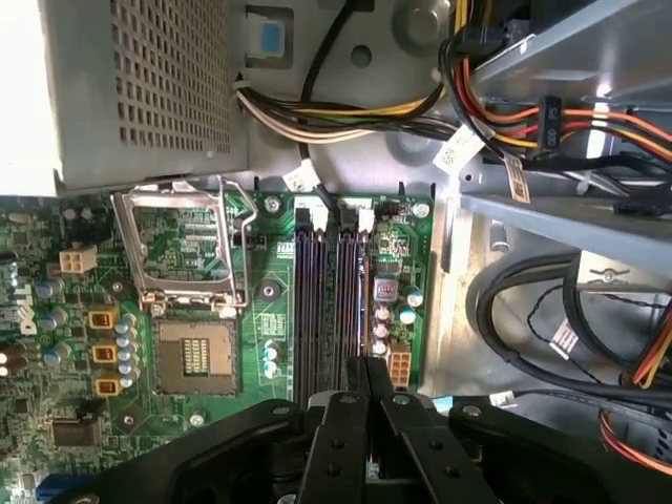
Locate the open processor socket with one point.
(x=190, y=362)
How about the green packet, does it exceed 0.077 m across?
The camera can't see the green packet from here.
